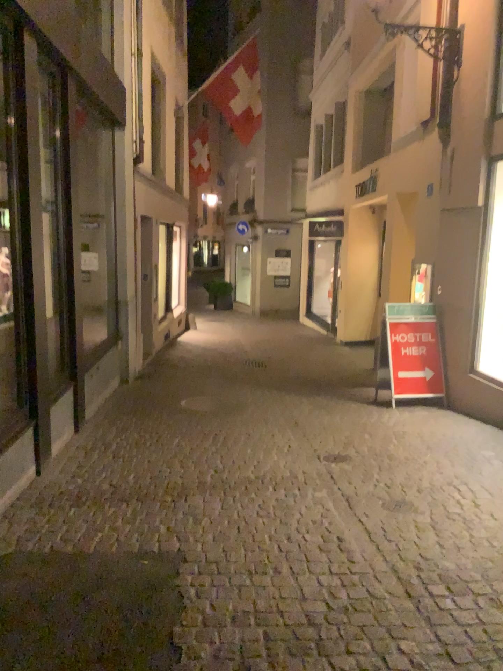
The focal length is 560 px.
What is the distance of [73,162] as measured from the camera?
4.85 metres

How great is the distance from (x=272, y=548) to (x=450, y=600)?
92 cm

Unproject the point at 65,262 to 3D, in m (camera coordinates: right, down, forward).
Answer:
(-1.57, -0.56, 4.75)

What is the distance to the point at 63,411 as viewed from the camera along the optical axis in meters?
4.72

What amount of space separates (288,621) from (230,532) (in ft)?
2.82

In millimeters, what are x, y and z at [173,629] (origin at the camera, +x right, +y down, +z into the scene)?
(-321, 1244, 2316)

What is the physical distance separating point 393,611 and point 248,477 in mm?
1718

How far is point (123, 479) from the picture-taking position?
3918 millimetres

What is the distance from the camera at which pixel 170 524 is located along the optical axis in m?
3.27

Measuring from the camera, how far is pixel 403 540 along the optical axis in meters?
3.19

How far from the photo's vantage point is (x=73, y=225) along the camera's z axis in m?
4.86

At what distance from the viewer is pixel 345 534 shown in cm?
324

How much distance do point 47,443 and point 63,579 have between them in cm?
177

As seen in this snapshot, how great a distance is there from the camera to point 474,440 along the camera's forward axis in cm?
491

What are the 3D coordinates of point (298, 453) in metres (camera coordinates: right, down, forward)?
(0.40, 1.04, 4.64)

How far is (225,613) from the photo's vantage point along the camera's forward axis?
243cm

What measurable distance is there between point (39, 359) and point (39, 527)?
1.29m
